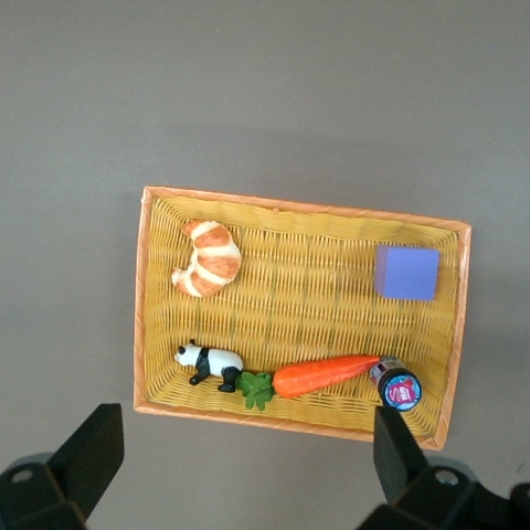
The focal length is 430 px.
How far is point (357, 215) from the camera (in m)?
0.507
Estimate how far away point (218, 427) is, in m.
0.604
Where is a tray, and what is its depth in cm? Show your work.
Pixel: (142, 320)
Edges: (136, 300), (463, 337)
Apparent size = sqrt((463 - 136)^2 + (337 - 300)^2) = 329 px
Actual size ≈ 39.9 cm
Distance from the camera = focal length * actual size / apparent size = 430 * 39.9 / 329 = 52.1 cm
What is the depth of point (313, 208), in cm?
50.7
